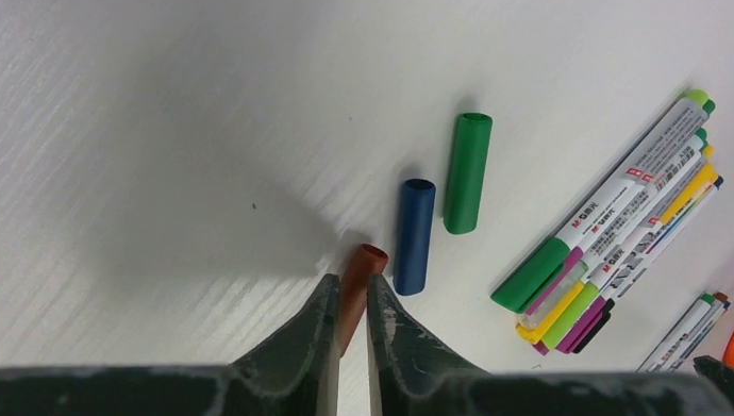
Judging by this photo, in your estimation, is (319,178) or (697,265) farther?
(697,265)

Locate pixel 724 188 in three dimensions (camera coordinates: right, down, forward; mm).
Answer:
(238, -13, 308)

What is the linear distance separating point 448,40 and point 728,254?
1.200 feet

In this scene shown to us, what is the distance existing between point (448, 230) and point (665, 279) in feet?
0.796

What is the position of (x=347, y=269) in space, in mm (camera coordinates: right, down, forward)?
(-7, 21, 158)

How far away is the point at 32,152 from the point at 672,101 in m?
0.257

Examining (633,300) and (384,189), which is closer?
(384,189)

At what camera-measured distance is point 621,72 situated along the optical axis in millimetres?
193

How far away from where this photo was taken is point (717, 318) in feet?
1.357

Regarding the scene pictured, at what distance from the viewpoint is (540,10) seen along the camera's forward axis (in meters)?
0.155

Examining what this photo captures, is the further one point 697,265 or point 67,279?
point 697,265

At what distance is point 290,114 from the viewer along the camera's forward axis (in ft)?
0.406

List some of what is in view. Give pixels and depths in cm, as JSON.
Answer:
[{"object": "brown-red pen cap", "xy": [363, 264], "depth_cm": 15.4}, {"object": "blue cap", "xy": [415, 235], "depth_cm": 15.7}, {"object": "green cap", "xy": [467, 171], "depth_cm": 15.8}]

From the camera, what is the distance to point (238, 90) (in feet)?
0.373

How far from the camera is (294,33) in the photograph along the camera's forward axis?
0.115 meters

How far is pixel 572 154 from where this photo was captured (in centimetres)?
20.0

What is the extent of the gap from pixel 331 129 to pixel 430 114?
0.117 ft

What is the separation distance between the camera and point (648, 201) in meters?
0.235
